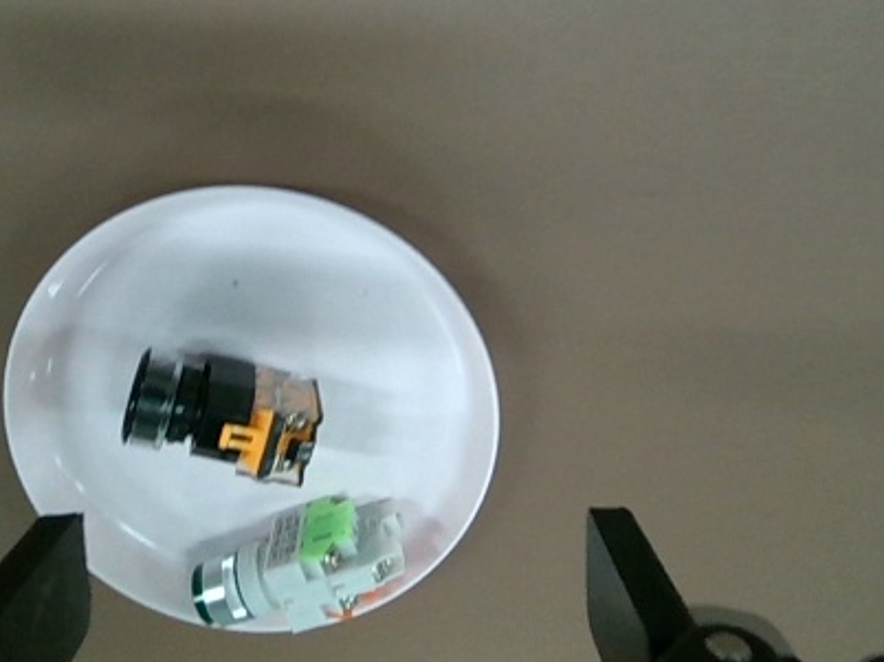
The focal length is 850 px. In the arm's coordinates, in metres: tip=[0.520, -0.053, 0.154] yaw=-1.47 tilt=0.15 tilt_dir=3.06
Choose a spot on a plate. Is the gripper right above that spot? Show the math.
Plate: at (271, 278)
Spot straight below the gripper: (369, 271)
Error right in the image ≈ -0.037 m
Error up in the image ≈ -0.003 m
Image right, in the arm's axes = (cos(yaw), sin(yaw)) = (cos(-1.47), sin(-1.47)) = (0.101, -0.995)
Image up, in the arm's axes = (-sin(yaw), cos(yaw)) = (0.995, 0.101)
Move = error right * image right + error up * image up = -0.037 * (0.101, -0.995) + (-0.003) * (0.995, 0.101) = (-0.007, 0.037) m
Target = tip + move = (0.520, -0.053) + (-0.007, 0.037) = (0.513, -0.016) m
Length of the move = sqrt((-0.007)^2 + 0.037^2) = 0.038 m
Lined up (within 0.02 m)? 0.038 >= 0.02, so no
